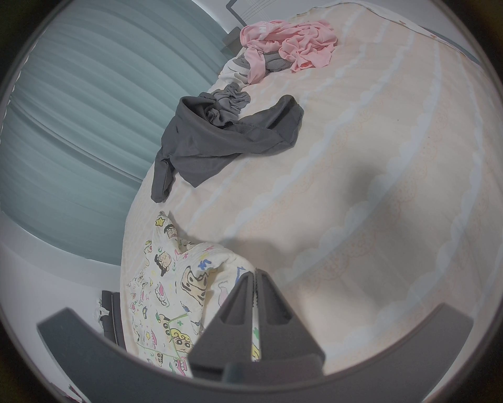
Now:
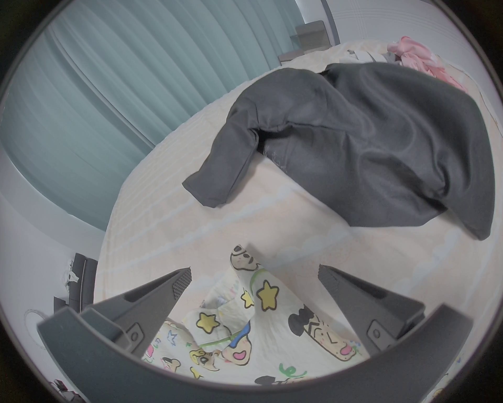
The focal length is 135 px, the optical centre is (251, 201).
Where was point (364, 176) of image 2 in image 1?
[176, 166]
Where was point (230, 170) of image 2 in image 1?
[161, 182]
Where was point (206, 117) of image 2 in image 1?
hidden
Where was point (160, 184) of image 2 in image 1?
[146, 204]
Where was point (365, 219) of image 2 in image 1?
[192, 181]
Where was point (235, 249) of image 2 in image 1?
[160, 213]
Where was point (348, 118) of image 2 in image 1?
[173, 144]
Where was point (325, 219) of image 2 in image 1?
[186, 188]
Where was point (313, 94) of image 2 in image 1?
[172, 135]
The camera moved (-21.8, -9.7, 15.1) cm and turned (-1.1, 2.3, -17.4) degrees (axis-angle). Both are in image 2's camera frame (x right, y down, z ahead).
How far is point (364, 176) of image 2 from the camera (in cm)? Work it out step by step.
Same point in image 1: (176, 166)
Lens distortion: too large to triangulate
Estimated depth ≈ 8.6 cm
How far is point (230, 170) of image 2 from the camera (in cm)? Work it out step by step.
Same point in image 1: (161, 182)
Lens distortion: too large to triangulate
Estimated depth ≈ 19.3 cm
